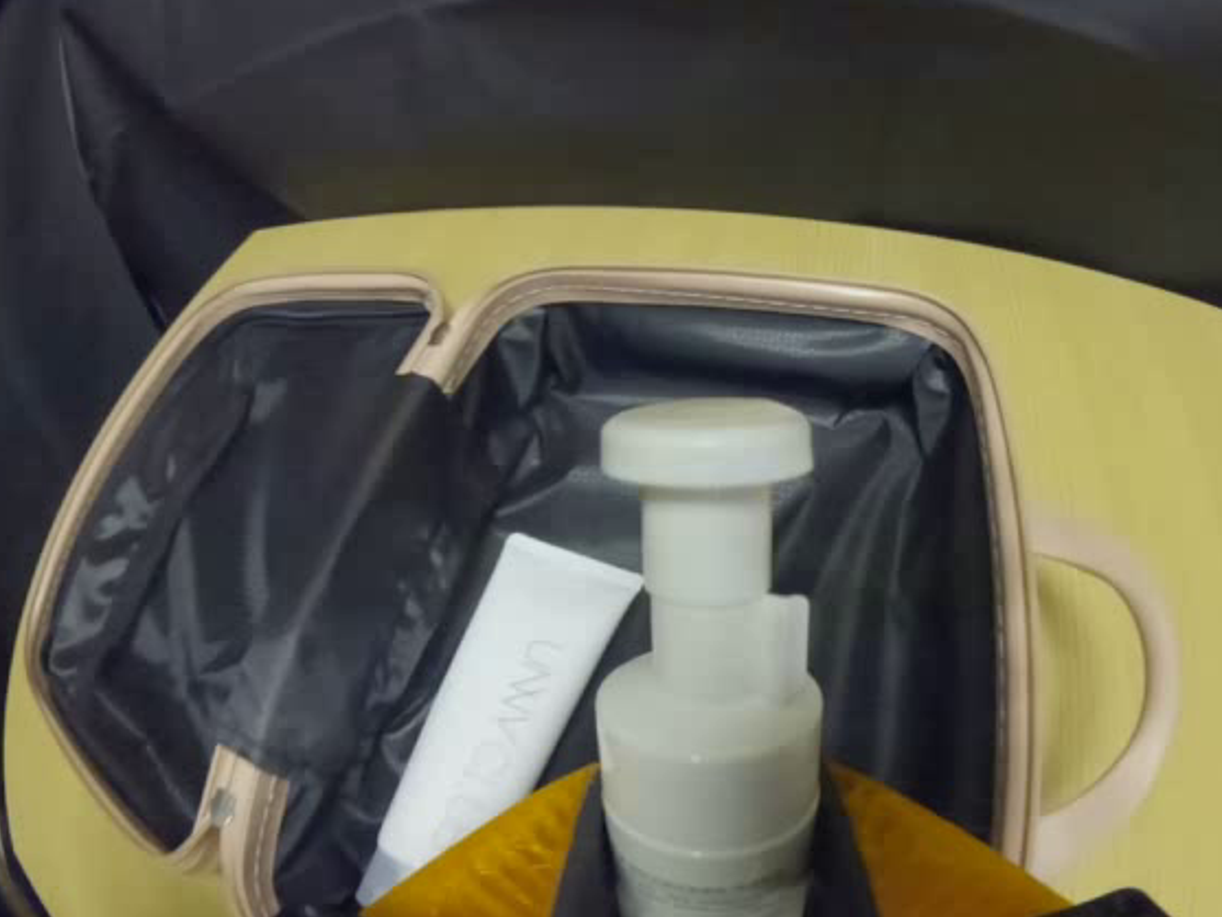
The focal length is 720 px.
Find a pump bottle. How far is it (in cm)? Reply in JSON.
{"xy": [709, 755], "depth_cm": 9.7}
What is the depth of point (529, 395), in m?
0.370
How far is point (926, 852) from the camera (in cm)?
9.9
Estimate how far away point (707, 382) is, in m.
0.370
